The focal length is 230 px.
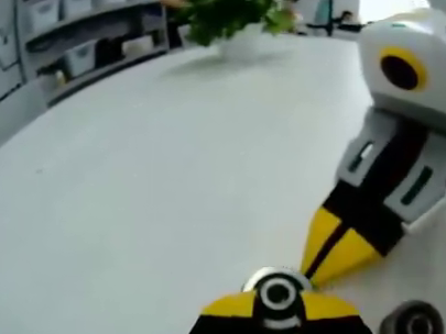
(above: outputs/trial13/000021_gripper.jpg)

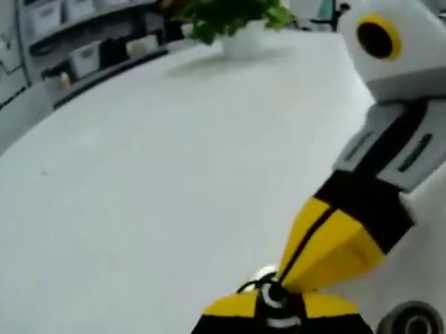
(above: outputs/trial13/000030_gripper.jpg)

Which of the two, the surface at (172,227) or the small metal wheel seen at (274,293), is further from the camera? The farther one is the surface at (172,227).
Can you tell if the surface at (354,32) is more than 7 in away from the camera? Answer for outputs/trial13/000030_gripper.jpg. No.
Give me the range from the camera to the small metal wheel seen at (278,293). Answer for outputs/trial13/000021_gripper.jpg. 4.6 in from the camera.
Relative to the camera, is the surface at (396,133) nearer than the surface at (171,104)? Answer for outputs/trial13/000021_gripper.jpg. Yes.
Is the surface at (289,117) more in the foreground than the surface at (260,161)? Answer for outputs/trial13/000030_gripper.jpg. No.
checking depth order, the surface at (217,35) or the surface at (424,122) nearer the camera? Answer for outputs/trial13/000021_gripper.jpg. The surface at (424,122) is closest.
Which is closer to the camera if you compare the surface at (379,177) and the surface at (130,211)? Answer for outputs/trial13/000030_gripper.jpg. The surface at (379,177) is the nearer one.
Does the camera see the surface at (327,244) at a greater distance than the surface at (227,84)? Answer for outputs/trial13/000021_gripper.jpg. No.
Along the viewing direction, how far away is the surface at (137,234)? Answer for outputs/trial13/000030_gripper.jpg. I'd say 7.8 in.
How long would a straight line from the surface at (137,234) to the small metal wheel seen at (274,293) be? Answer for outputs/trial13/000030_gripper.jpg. Best guess: 5.4 in.
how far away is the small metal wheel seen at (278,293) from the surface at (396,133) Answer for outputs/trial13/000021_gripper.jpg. Around 4.8 in, point to point.
